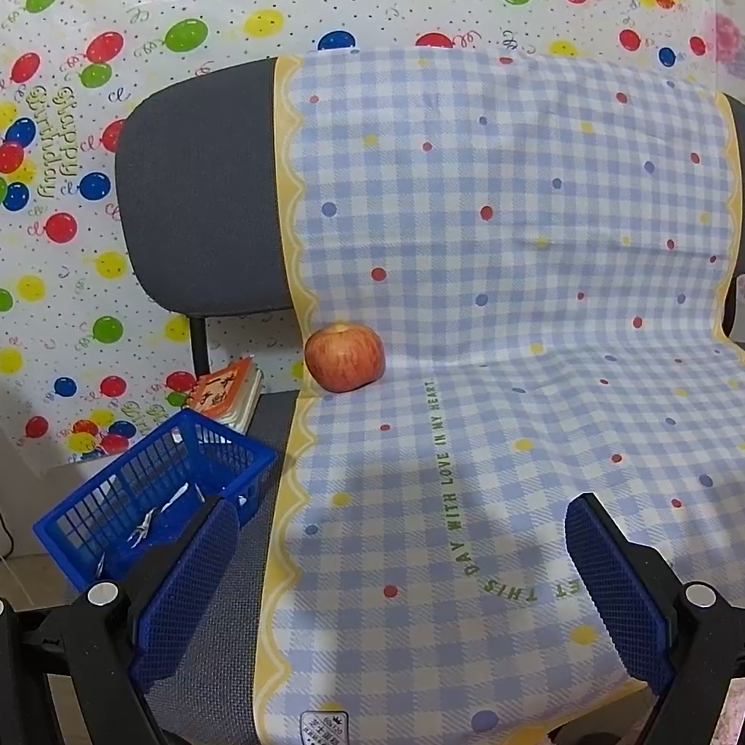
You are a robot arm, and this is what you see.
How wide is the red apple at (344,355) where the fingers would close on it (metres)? 0.080 m.
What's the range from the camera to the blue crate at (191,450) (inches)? 13.8 in.
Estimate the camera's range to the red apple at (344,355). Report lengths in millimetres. 439 mm.
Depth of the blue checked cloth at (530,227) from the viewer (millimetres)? 443 mm.
